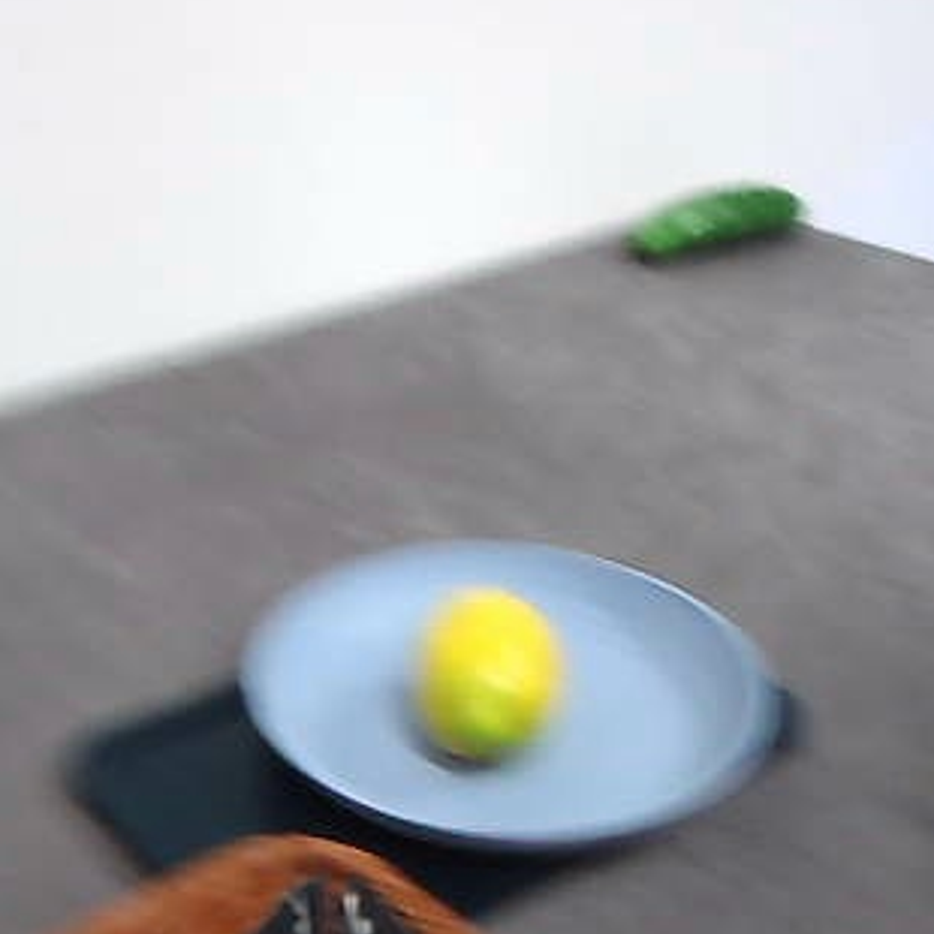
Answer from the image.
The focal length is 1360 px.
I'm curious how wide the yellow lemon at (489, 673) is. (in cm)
5.7
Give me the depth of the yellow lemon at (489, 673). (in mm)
513
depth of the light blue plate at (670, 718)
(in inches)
21.9
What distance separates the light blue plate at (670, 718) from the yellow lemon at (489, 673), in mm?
92
